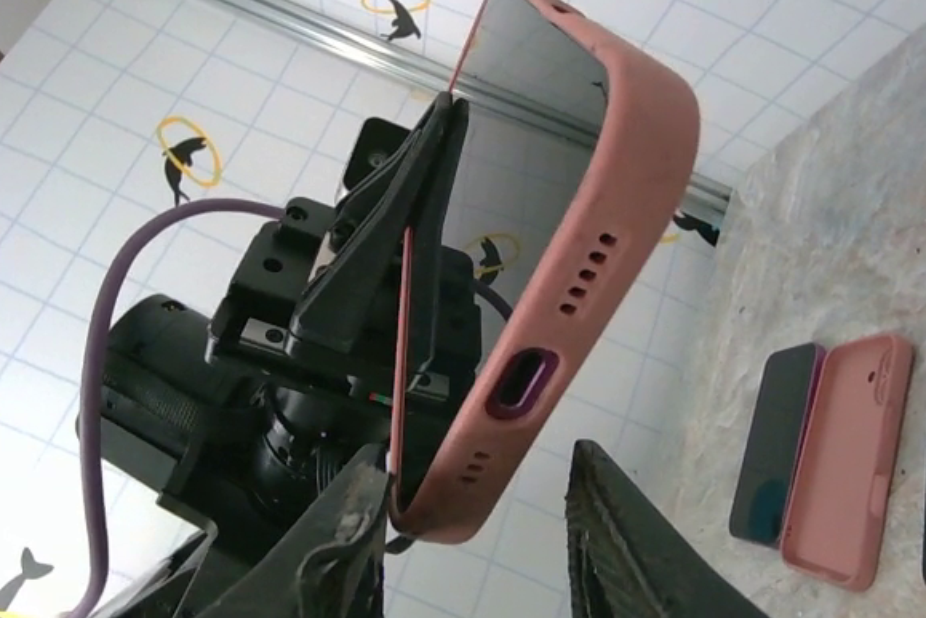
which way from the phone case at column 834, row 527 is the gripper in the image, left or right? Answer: left
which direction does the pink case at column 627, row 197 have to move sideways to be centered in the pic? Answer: left
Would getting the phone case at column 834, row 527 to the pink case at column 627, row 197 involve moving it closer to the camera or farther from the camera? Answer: closer
